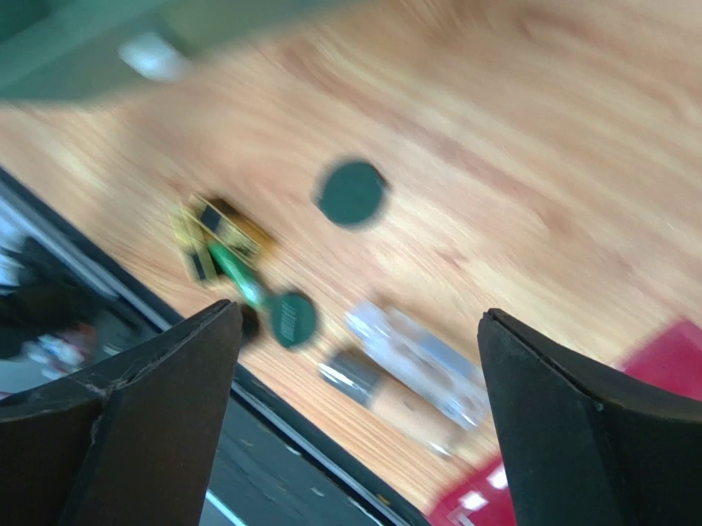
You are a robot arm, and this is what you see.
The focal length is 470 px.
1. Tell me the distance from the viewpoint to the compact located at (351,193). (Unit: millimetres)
The camera is 365 millimetres from the compact located at (351,193).
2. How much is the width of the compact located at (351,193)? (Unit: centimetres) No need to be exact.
5 centimetres wide.
